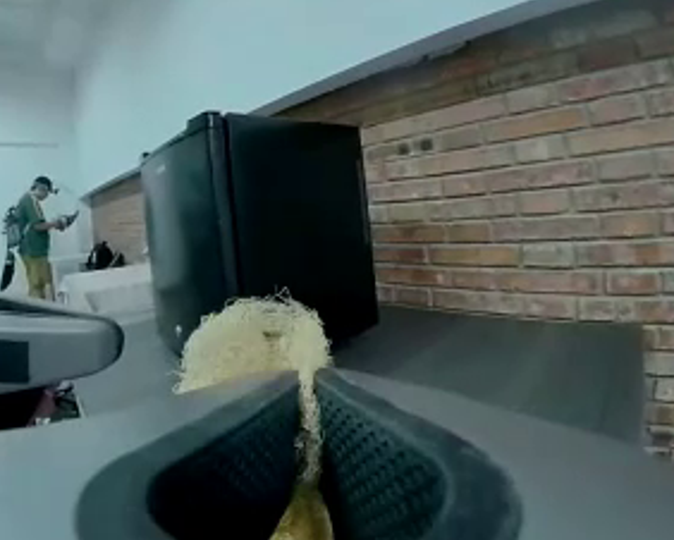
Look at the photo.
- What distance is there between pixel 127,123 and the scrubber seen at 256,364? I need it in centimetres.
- about 255.3 cm
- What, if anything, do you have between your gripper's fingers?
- I'm holding a pale, fibrous, brush-like object by its narrow end.
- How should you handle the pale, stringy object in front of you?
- Keep a firm grip on its narrow stem and avoid snagging its loose fibres.
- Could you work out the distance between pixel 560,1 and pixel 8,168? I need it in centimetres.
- about 479.4 cm
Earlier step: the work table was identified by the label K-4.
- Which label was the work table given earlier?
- K-4
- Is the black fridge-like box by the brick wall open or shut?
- Shut
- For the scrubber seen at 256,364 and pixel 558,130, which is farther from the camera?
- pixel 558,130
